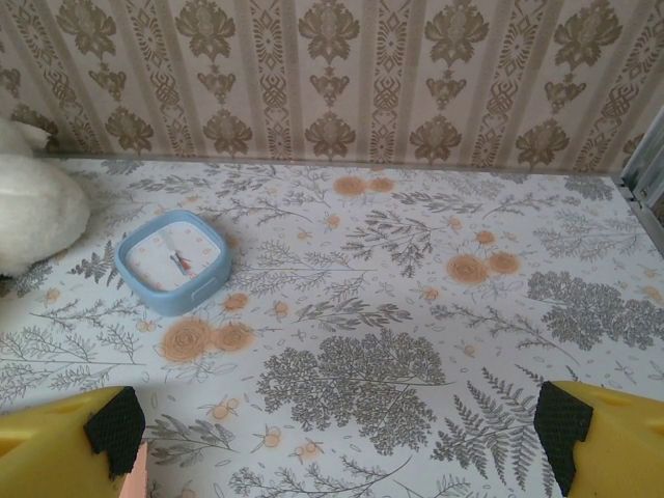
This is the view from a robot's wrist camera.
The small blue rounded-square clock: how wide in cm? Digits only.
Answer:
9.1
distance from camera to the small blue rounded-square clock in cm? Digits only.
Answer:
38.5
